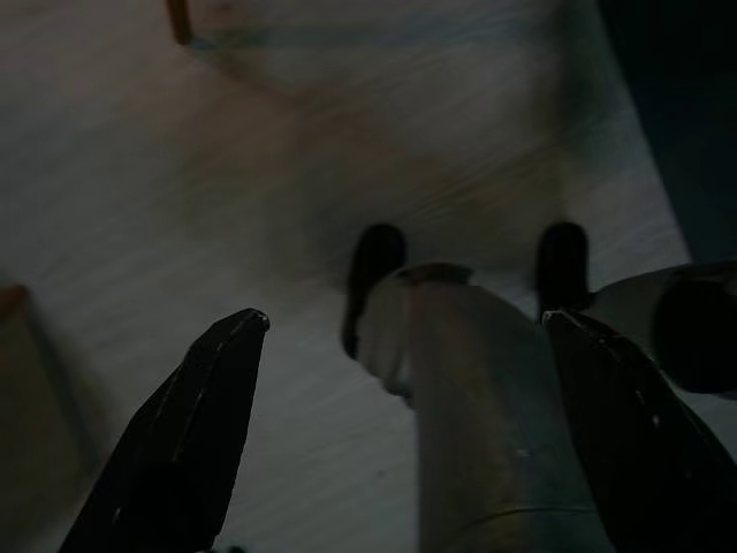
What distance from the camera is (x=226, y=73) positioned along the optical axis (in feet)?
1.89

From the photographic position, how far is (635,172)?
642 millimetres

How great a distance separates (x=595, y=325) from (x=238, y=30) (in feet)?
1.96

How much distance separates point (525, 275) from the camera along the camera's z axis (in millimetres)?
661

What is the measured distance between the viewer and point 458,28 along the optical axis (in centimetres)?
58.5

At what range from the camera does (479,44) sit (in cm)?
59.0

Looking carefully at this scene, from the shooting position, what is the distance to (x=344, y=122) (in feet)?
1.97

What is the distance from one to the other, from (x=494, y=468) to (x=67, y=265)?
0.66 metres

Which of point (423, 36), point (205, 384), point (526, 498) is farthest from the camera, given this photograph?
point (423, 36)

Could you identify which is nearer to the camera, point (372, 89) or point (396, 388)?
point (396, 388)

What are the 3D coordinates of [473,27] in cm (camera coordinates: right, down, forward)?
(13.2, -30.6, 58.6)

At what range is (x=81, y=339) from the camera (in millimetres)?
634

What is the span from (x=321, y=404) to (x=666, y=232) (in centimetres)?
55.6

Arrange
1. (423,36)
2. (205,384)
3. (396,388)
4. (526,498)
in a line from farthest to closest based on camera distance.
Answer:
(423,36) > (396,388) > (526,498) > (205,384)

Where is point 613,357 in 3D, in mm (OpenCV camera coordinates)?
(44, 16, 84)

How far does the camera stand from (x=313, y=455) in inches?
27.45

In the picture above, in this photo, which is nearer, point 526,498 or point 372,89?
point 526,498

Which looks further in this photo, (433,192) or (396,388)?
(433,192)

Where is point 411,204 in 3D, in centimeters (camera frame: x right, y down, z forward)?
(5.7, -8.7, 62.6)

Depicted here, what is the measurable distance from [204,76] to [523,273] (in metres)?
0.50

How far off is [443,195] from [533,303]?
0.21 meters

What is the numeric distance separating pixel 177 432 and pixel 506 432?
92mm

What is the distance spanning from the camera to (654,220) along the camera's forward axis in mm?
658
